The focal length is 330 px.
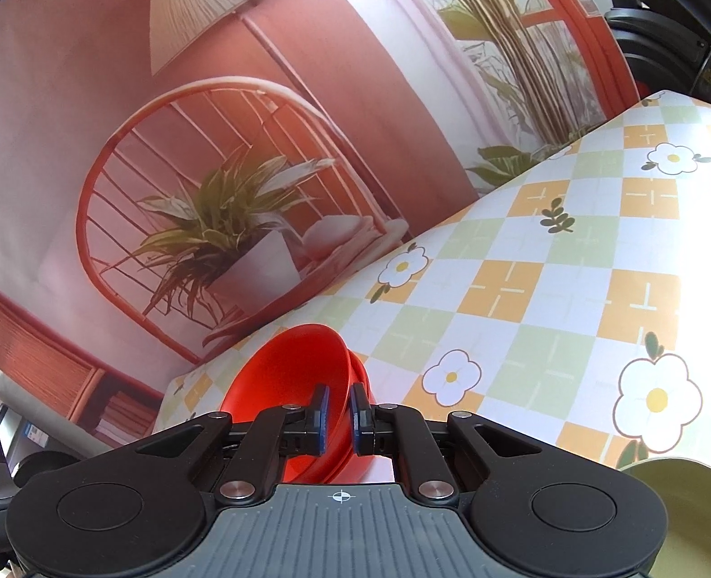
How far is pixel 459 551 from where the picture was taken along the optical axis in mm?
38

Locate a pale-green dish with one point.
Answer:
(670, 502)

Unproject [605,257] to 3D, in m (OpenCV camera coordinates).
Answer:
(0.181, -0.026, 0.194)

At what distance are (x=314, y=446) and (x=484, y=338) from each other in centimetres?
16.8

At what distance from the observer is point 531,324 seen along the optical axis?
0.205 metres

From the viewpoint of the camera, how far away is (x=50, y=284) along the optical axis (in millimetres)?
364

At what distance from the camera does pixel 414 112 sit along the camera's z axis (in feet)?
1.284

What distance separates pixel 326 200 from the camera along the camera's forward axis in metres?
0.444

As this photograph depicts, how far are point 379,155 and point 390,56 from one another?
0.450ft

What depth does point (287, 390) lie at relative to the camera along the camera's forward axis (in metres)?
0.207

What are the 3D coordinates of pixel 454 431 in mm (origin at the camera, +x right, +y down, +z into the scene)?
(28, 38, 84)

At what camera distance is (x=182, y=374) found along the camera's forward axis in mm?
550

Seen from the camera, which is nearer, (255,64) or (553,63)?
(255,64)

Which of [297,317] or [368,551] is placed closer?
[368,551]

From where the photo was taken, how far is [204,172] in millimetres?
374

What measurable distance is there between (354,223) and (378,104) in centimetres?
17.0

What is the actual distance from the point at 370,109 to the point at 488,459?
41.1 cm

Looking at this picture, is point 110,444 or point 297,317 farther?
point 110,444
